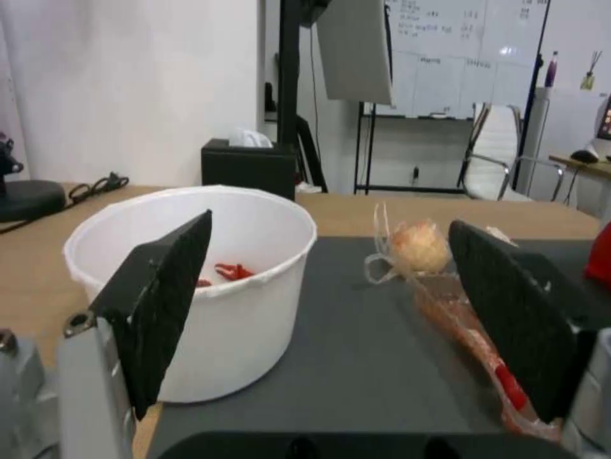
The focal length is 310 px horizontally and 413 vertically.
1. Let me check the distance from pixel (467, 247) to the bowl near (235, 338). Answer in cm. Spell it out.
eighteen centimetres
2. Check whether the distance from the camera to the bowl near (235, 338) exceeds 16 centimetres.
yes
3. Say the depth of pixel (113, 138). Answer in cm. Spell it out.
seventy-three centimetres
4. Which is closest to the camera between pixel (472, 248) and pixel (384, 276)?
pixel (472, 248)
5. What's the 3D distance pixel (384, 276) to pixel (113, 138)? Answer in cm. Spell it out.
sixty-seven centimetres
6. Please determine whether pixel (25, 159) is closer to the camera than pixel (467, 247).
no
